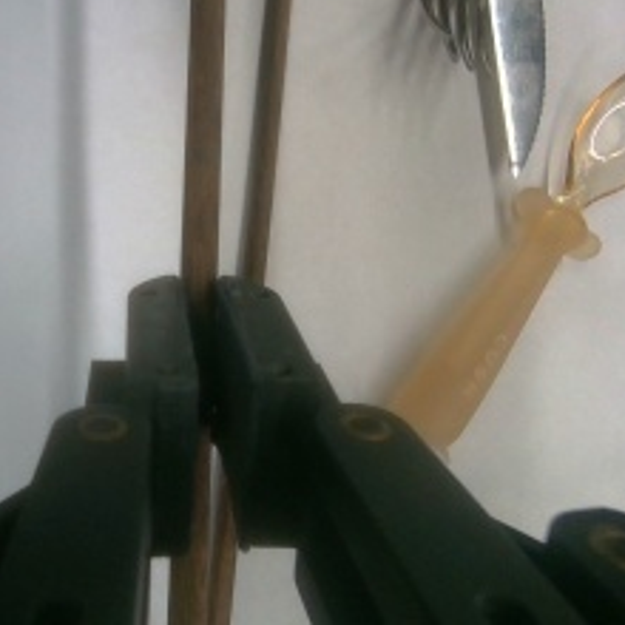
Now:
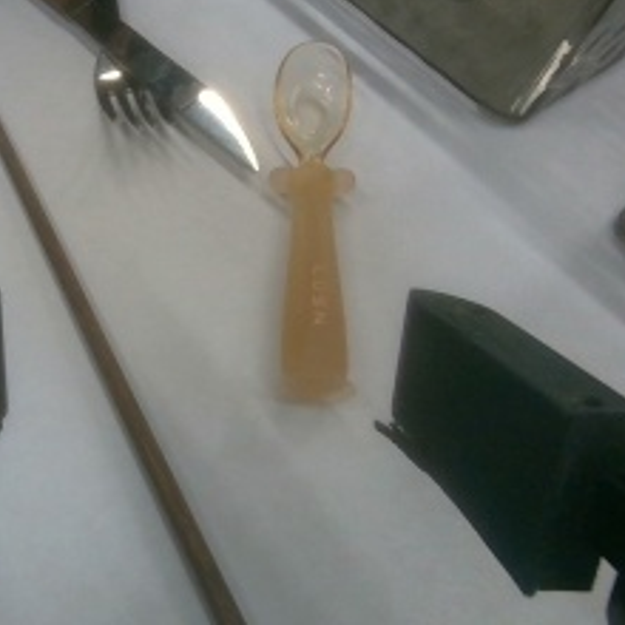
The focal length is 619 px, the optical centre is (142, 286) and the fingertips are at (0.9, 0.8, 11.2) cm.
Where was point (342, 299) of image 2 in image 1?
[496, 377]
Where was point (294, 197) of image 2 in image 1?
[527, 233]
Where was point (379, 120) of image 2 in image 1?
out of view
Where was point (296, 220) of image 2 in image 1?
[514, 261]
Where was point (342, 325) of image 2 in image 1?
[479, 402]
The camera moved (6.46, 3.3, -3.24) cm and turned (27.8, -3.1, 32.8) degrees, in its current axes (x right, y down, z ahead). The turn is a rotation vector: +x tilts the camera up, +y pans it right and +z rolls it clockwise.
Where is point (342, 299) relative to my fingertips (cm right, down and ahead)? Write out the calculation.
Same point in image 1: (496, 377)
Lens distortion: small
Corrected for the turn = (496, 377) rotated by (-27.8, 3.1, -32.8) degrees = (669, 449)
Disparity in x = 669 - 342 = 327 px
Pixels from centre = 669 - 142 = 527 px
Depth = (focal length * move right - pixels from centre * move ahead) / disparity = (619 * 6.46 - 527 * (-3.24)) / 327 = (3998.74 - (-1707.48)) / 327 = 5706.22 / 327 = 17.5 cm
Right of the camera = (x - centre x) * depth / focal length = (342 - 142) * 17.5 / 619 = 5.7 cm
Down from the camera = (y - centre y) * depth / focal length = (299 - 286) * 17.5 / 619 = 0.4 cm
Offset = (right, down, depth) - fingertips = (5.7, 0.4, 17.5) - (0.9, 0.8, 11.2) = (4.8, -0.4, 6.3) cm
If I closed now, would that point be between the fingertips? no
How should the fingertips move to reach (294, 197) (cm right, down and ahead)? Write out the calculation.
Same point in image 1: (527, 233)
Lens distortion: small
Corrected for the turn = (527, 233) rotated by (-27.8, 3.1, -32.8) degrees = (561, 306)
Disparity in x = 561 - 294 = 267 px
Pixels from centre = 561 - 142 = 419 px
Depth = (focal length * move right - pixels from centre * move ahead) / disparity = (619 * 6.46 - 419 * (-3.24)) / 267 = (3998.74 - (-1357.56)) / 267 = 5356.3 / 267 = 20.1 cm
Right of the camera = (x - centre x) * depth / focal length = (294 - 142) * 20.1 / 619 = 4.9 cm
Down from the camera = (y - centre y) * depth / focal length = (197 - 286) * 20.1 / 619 = -2.9 cm
Offset = (right, down, depth) - fingertips = (4.9, -2.9, 20.1) - (0.9, 0.8, 11.2) = (4.0, -3.7, 8.9) cm
If I closed now, would that point be between the fingertips? no
